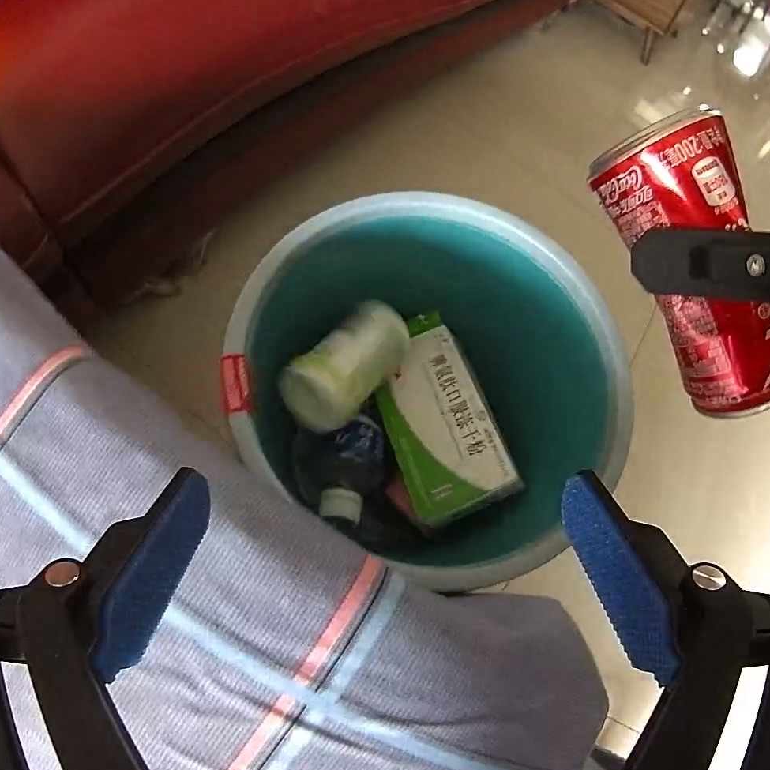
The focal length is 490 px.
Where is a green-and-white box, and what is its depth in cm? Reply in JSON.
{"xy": [451, 452], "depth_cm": 32.4}
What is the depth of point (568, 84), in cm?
114.6
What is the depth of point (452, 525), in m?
0.31
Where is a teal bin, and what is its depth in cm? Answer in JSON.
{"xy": [539, 338], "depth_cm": 33.8}
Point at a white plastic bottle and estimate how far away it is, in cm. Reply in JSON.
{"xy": [324, 388], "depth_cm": 31.3}
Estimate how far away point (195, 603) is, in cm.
13.9
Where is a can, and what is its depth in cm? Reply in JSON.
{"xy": [745, 356], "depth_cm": 11.4}
